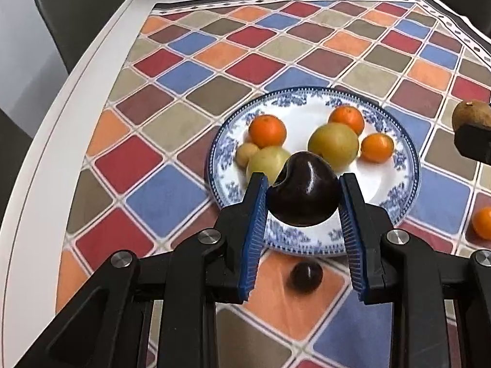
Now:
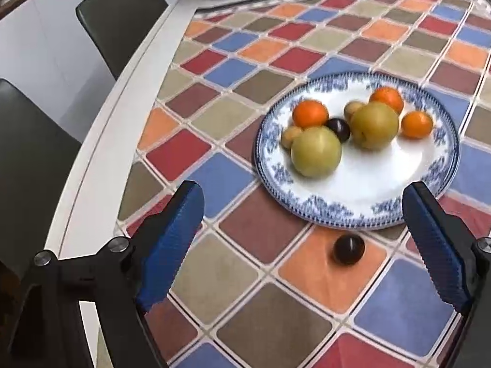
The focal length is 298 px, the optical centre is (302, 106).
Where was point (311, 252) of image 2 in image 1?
[268, 278]
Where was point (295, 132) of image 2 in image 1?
[251, 150]
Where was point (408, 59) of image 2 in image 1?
[370, 75]
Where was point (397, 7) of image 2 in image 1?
[361, 19]
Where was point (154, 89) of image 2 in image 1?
[106, 88]
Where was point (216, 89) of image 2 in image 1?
[170, 94]
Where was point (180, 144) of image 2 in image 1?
[131, 153]
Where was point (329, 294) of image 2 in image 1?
[287, 321]
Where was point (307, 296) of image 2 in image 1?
[264, 322]
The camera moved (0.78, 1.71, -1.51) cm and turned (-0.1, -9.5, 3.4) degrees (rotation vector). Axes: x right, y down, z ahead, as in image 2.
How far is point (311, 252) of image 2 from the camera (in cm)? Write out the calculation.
Same point in image 1: (268, 278)
Lens distortion: too large to triangulate
Estimated depth ~ 23.0 cm
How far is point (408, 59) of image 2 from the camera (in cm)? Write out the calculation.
Same point in image 1: (370, 75)
Lens distortion: too large to triangulate
Estimated depth ~ 42.8 cm
